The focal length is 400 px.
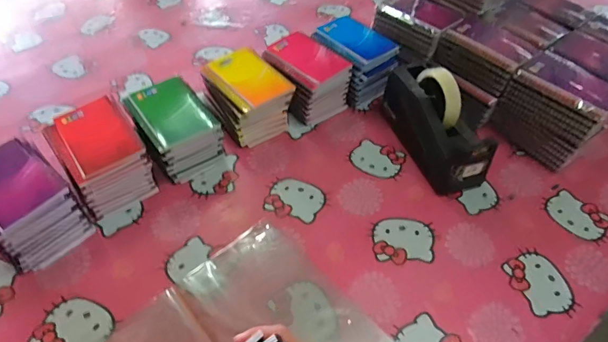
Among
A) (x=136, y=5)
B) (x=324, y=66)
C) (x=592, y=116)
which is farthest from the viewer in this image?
(x=136, y=5)

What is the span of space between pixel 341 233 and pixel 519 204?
10.72 inches

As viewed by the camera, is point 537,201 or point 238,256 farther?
point 537,201

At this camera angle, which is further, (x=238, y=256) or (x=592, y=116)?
(x=592, y=116)

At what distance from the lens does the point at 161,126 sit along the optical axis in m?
0.569

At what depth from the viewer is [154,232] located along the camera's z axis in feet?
1.756

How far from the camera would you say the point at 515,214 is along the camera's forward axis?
1.947ft

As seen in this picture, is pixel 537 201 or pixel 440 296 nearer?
pixel 440 296

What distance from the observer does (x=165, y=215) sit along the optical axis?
1.814ft

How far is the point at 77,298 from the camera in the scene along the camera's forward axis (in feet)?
1.539

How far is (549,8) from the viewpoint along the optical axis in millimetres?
749

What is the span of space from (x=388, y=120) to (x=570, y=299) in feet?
1.150

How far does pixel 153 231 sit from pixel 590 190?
64.2 centimetres

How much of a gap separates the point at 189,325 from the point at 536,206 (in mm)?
511

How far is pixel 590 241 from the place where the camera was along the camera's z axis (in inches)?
22.52

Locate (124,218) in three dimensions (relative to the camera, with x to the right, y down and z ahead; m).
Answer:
(-0.250, 0.066, 0.544)

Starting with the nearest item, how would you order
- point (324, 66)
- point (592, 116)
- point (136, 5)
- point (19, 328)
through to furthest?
point (19, 328)
point (592, 116)
point (324, 66)
point (136, 5)

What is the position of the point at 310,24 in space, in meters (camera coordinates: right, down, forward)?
(0.014, -0.328, 0.896)

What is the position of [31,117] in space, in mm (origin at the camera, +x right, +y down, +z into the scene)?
(-468, -92, 658)

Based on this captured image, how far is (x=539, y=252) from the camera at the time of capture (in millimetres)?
555

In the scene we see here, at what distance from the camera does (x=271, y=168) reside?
2.019ft

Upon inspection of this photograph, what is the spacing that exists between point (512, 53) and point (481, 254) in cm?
35.9

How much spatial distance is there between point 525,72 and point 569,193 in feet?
0.636
